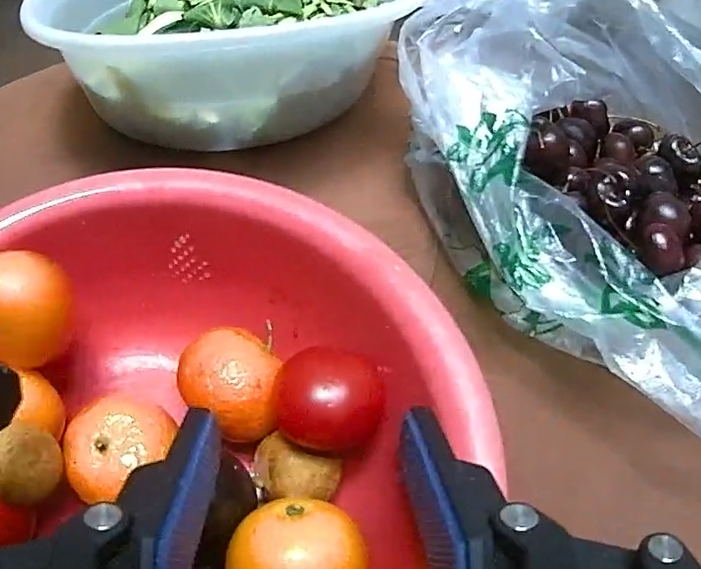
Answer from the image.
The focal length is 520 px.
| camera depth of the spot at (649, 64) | 0.208 m |
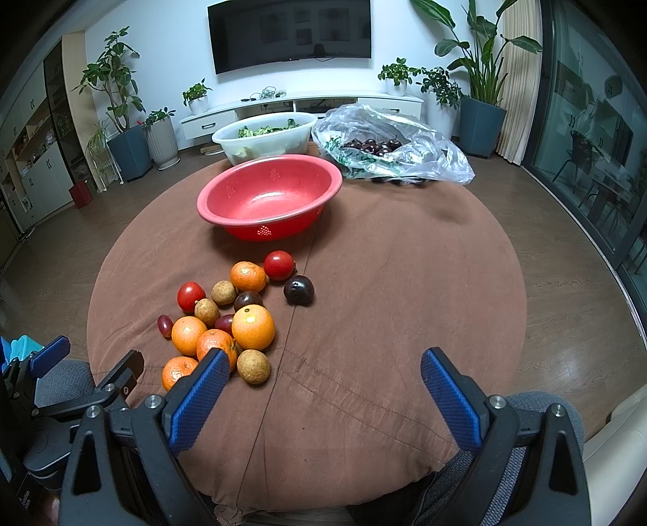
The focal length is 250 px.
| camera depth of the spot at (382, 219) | 0.329 m |
